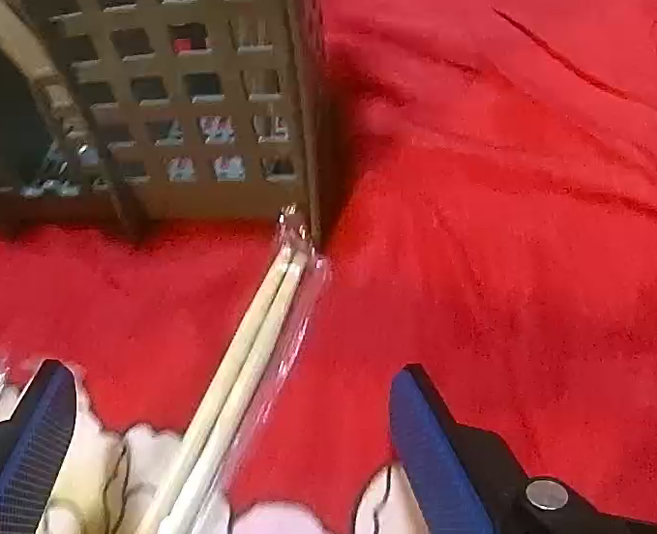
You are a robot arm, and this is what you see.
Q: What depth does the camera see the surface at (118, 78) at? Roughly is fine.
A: Around 13 centimeters
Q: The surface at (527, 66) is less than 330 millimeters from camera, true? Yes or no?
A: Yes
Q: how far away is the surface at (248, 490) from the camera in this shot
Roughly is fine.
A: Around 13 centimeters
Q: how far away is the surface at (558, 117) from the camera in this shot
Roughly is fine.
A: Around 18 centimeters
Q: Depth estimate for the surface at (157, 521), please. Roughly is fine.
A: Around 13 centimeters
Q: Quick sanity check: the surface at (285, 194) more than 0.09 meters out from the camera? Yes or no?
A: Yes
